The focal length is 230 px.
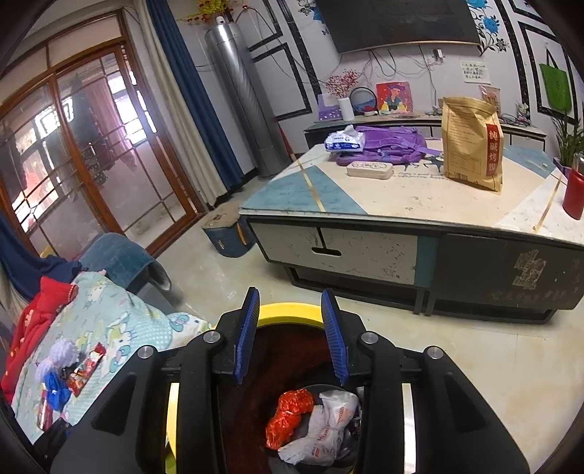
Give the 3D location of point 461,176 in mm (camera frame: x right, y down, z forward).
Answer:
(485, -180, 478)

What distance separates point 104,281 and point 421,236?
812mm

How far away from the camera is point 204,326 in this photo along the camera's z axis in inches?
11.56

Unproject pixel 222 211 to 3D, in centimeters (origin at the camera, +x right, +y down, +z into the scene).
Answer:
(-42.2, -17.7, 135.1)

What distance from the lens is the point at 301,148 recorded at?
2.310 m

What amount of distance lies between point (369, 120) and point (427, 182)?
3.567ft

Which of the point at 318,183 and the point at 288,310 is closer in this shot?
the point at 288,310

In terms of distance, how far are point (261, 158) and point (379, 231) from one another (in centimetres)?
192.1

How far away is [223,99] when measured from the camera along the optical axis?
1.963 meters

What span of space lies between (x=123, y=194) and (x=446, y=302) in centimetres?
231.8

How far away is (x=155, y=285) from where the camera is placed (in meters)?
0.966

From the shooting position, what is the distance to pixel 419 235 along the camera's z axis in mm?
473

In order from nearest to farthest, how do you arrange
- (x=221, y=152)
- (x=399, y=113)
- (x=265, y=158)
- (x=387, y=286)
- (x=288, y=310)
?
(x=288, y=310) < (x=387, y=286) < (x=399, y=113) < (x=221, y=152) < (x=265, y=158)

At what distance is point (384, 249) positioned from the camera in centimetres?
57.1

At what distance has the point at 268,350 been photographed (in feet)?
1.005

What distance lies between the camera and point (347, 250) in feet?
2.148

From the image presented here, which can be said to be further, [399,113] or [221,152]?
[221,152]

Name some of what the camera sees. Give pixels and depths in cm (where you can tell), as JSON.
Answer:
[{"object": "low table", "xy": [402, 204], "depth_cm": 51.4}, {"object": "brown paper bag", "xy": [471, 142], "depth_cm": 38.9}, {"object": "small stool", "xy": [226, 233], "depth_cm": 124.2}, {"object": "purple backpack", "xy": [387, 146], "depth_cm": 73.8}, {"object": "red bag", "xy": [288, 416], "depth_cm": 32.8}, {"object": "white bag", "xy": [325, 434]}]
